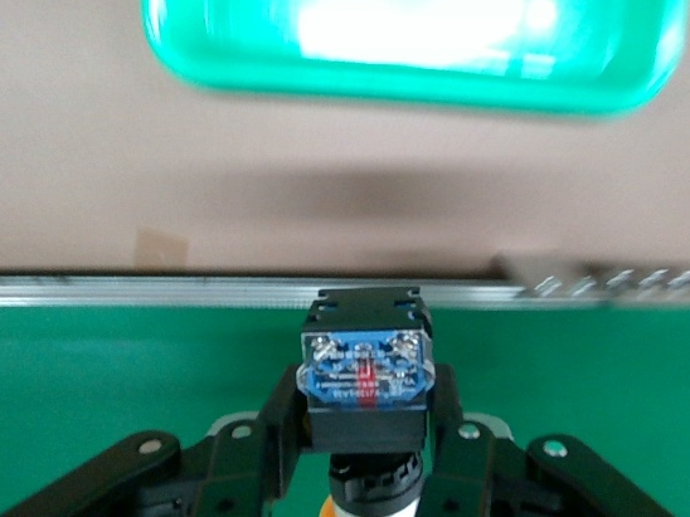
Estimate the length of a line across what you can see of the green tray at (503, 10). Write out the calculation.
Real span ≈ 25.2 cm
Edge pixels: (144, 13), (685, 13)
Apparent span = 685 − 144 = 541 px
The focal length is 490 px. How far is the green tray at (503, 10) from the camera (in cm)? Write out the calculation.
Distance from the camera = focal length × real span ÷ apparent span = 490 × 25.2 ÷ 541 = 22.8 cm
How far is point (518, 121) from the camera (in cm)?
25.8
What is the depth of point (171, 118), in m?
0.26
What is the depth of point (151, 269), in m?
0.28
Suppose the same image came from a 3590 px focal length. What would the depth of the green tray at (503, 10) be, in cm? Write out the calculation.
Distance from the camera = focal length × real span ÷ apparent span = 3590 × 25.2 ÷ 541 = 167.2 cm
